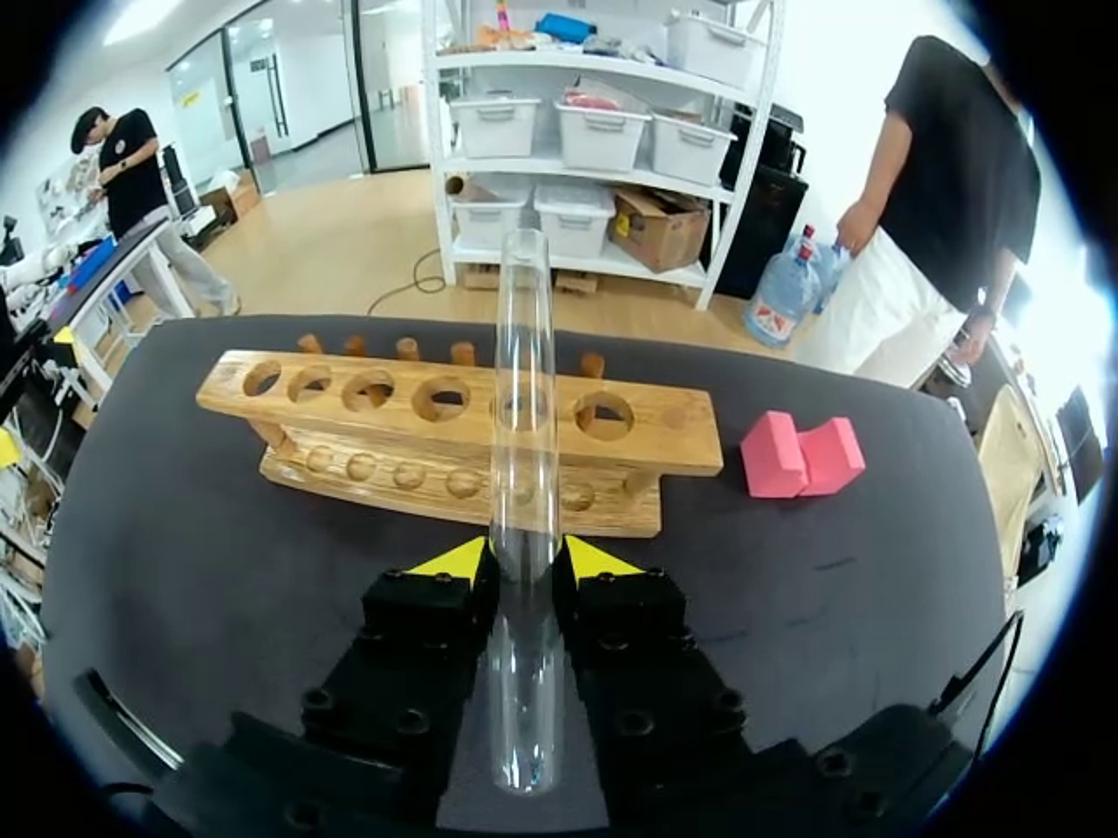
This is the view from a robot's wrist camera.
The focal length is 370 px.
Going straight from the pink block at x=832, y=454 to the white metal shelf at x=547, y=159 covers 50.1 inches.
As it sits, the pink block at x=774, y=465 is 1.5 inches tall.
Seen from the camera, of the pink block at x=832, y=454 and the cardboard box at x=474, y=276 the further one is the cardboard box.
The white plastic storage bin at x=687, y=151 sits 37.5 inches from the camera.
